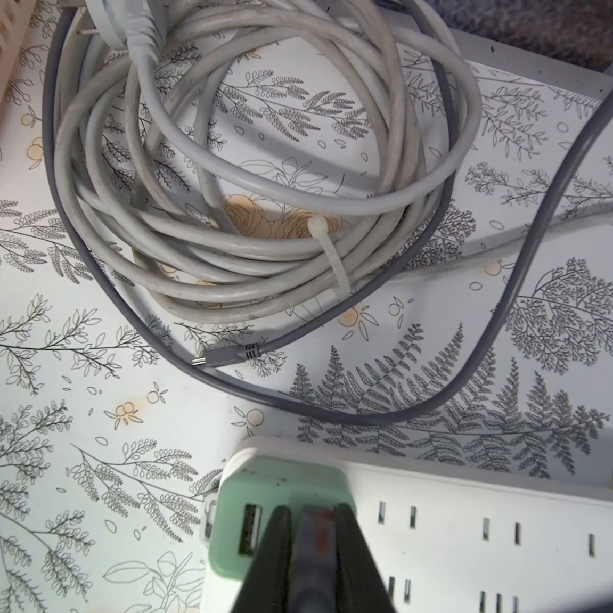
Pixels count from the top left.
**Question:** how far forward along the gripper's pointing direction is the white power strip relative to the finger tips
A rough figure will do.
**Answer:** 3 cm

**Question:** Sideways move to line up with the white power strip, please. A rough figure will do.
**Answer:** 7 cm right

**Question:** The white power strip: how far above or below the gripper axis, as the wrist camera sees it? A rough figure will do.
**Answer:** 5 cm down

